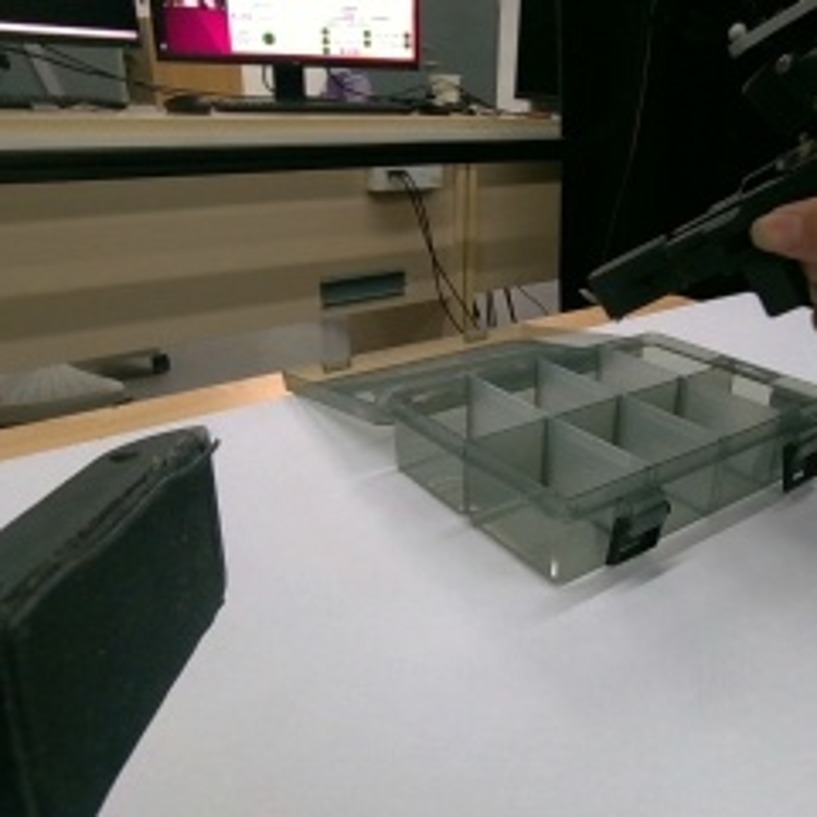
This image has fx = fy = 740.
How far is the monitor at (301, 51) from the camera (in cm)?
167.5
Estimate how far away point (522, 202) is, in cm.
171.6
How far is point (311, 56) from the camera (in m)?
1.681
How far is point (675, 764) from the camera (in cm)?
21.9
